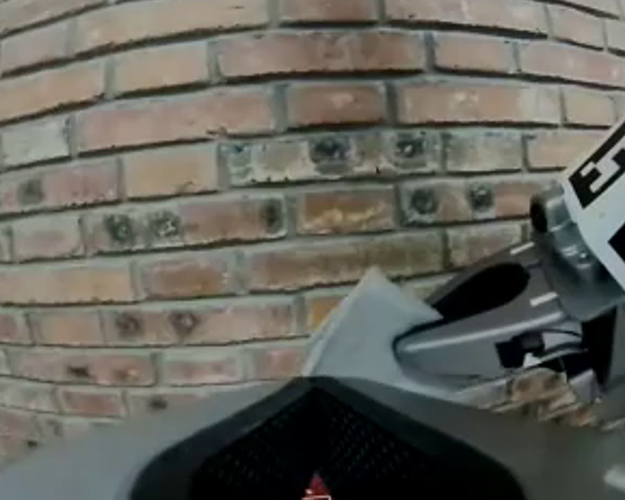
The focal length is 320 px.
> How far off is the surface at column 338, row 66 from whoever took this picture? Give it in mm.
Around 320mm
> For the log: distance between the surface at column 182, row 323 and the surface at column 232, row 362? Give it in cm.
Around 8cm
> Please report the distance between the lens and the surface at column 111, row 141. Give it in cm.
Around 32cm
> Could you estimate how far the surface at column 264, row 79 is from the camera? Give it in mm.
Around 318mm
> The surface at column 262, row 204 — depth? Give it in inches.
Around 14in
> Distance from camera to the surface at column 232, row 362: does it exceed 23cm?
Yes
